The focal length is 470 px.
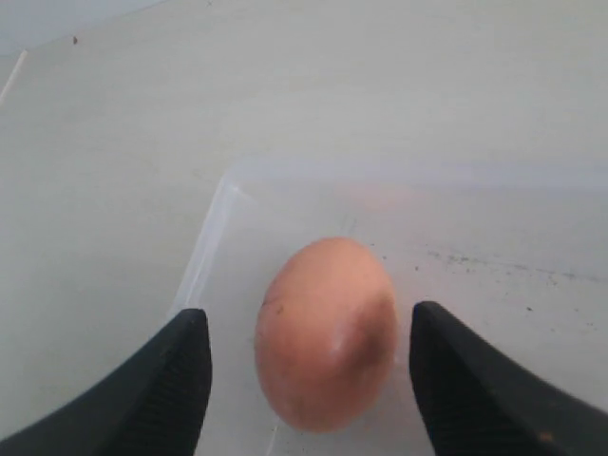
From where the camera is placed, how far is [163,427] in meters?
0.086

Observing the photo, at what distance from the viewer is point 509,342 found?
13.7cm

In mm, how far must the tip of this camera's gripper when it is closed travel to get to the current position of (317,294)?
13

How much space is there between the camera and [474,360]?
8.7cm

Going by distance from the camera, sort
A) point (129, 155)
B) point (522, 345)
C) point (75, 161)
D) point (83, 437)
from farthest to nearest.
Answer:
point (75, 161)
point (129, 155)
point (522, 345)
point (83, 437)

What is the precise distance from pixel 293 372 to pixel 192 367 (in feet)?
0.103

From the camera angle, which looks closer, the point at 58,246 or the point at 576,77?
the point at 576,77

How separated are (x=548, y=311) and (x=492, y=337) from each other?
0.017 metres

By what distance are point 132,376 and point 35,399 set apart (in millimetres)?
226

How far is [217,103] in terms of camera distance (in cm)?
27.1

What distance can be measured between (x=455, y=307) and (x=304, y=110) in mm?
120

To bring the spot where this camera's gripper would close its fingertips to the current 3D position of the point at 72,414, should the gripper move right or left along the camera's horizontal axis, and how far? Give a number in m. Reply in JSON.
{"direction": "left", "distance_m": 0.037}

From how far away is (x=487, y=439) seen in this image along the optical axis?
0.249 ft

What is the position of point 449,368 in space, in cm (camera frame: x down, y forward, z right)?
(3.1, 9.3, 2.9)

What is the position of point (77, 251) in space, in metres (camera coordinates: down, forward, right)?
(0.026, 0.297, -0.141)

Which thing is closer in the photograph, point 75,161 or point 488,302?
point 488,302

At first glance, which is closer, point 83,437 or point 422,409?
point 83,437

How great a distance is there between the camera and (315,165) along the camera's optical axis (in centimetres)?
20.8

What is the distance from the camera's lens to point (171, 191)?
264 mm

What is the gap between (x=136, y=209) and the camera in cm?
27.7

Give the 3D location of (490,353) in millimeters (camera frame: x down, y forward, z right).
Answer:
(27, 90, 36)

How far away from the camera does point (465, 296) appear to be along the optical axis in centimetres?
14.9

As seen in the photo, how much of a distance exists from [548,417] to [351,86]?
0.559 feet

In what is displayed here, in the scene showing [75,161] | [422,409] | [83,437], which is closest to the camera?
[83,437]

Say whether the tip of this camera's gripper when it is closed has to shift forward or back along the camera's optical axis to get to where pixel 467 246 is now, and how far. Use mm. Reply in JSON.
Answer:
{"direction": "forward", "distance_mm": 34}

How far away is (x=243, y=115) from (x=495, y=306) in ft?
0.537

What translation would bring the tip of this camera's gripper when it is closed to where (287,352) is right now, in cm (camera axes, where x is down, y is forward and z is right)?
(0.5, 0.6, -0.6)
